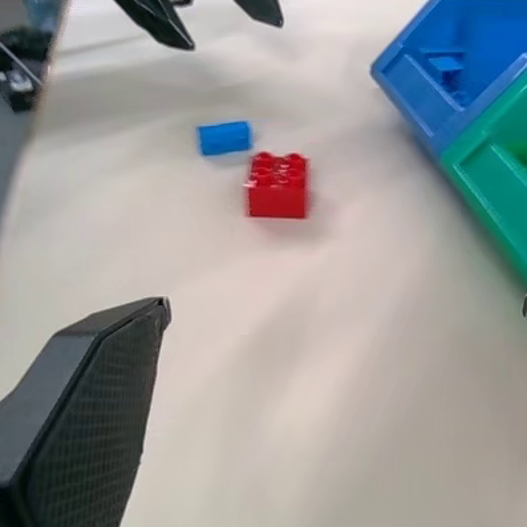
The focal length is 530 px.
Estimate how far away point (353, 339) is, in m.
0.214
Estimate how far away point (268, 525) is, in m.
0.157
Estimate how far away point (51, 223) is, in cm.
25.9
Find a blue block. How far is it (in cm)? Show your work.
Pixel: (228, 137)
Edges: (199, 142), (251, 135)
Size in the image = √((251 - 199)² + (142 - 135)²) = 52 px
Real size ≈ 3.0 cm
Depth = focal length × real size / size in the image = 530 × 3.0 / 52 = 30.6 cm
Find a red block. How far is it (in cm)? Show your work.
Pixel: (278, 181)
Edges: (244, 184), (307, 186)
Size in the image = √((307 - 244)² + (186 - 184)²) = 63 px
Real size ≈ 3.1 cm
Depth = focal length × real size / size in the image = 530 × 3.1 / 63 = 26.1 cm
